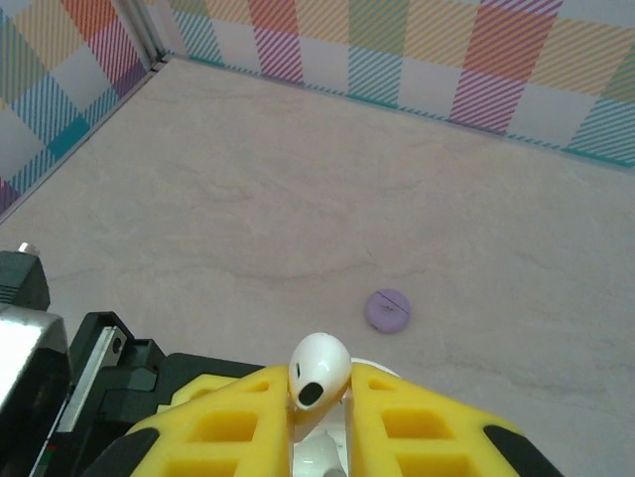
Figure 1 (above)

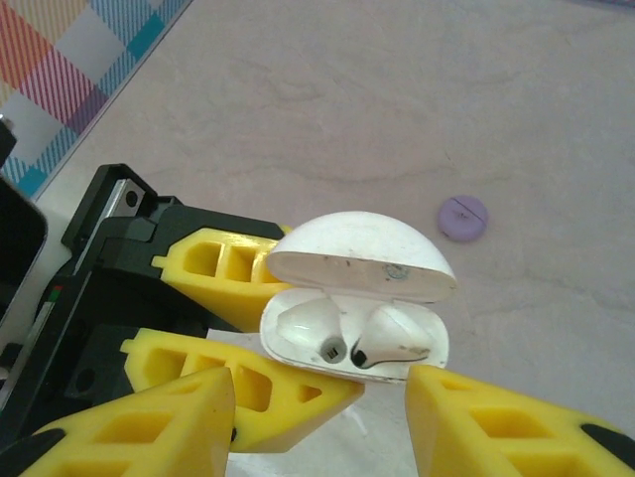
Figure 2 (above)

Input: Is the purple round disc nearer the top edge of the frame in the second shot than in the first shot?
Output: yes
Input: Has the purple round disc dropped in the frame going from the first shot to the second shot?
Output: no
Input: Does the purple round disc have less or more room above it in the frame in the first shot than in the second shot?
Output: more
